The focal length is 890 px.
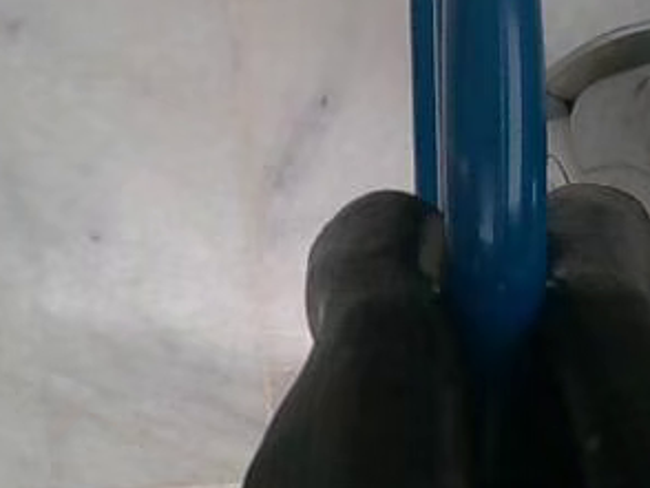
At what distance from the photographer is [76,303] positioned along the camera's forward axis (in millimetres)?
672

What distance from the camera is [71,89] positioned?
2.069 feet

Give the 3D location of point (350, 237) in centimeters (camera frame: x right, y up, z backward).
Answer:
(0.2, 0.1, -8.4)

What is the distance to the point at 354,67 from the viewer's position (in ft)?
1.948

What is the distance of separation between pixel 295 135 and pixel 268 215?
60 millimetres

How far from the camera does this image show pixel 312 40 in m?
0.594

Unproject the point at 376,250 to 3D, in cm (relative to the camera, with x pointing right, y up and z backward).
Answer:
(0.5, -0.1, -8.0)

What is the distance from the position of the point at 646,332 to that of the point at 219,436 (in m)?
0.630

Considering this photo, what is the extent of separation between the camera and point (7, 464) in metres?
0.705

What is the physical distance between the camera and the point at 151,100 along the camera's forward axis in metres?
0.620

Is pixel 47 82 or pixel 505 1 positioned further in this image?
pixel 47 82

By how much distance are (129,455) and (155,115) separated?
0.262m

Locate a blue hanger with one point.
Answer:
(491, 47)

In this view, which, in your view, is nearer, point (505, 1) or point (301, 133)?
point (505, 1)

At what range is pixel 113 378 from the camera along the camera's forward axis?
68.1cm

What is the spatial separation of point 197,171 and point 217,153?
2.0 centimetres

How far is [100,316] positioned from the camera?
2.204 ft
